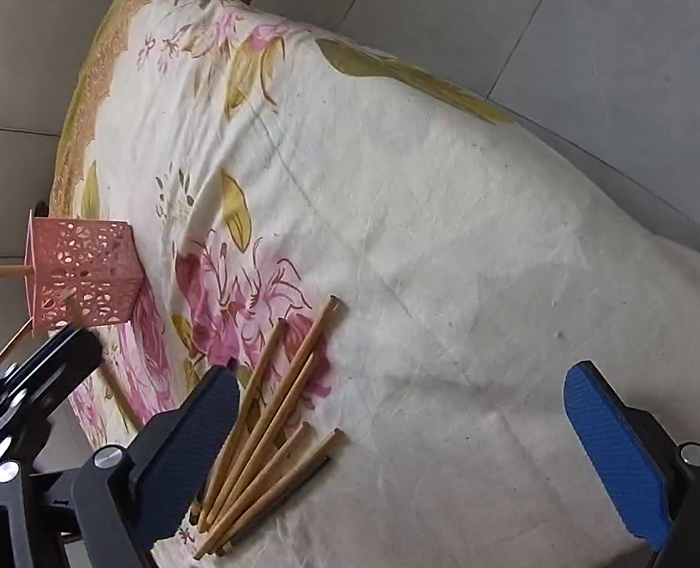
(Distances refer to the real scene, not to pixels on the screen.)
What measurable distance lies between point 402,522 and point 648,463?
5.15 inches

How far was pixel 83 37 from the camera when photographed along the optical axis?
2.549 feet

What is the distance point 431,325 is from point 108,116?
0.446 m

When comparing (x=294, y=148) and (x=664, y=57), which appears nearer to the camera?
(x=294, y=148)

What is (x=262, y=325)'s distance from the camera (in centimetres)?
21.7

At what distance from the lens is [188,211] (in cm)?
26.6

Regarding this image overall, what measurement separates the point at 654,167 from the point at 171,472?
17.88 inches

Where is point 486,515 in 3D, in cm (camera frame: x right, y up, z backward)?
(5.0, -9.2, -13.9)

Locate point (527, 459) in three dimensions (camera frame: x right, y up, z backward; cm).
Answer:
(6.0, -6.3, -12.8)

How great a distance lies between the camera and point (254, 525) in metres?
0.246

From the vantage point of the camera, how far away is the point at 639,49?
0.316 meters

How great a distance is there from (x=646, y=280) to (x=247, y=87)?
0.723ft

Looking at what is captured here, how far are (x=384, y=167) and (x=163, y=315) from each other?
0.224 meters

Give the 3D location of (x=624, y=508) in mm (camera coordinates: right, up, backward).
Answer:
(59, -53, -69)

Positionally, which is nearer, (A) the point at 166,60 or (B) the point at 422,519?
(B) the point at 422,519

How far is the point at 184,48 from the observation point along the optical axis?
281 mm

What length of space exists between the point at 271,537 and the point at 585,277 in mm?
243

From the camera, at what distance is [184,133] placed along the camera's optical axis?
269mm

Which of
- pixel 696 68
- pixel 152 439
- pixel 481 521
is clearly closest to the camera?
pixel 152 439

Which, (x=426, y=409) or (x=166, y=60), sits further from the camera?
(x=166, y=60)

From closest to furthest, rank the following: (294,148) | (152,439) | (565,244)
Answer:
(152,439) → (565,244) → (294,148)

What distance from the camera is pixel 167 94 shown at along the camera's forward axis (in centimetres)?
29.6

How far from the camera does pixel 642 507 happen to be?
0.061 metres
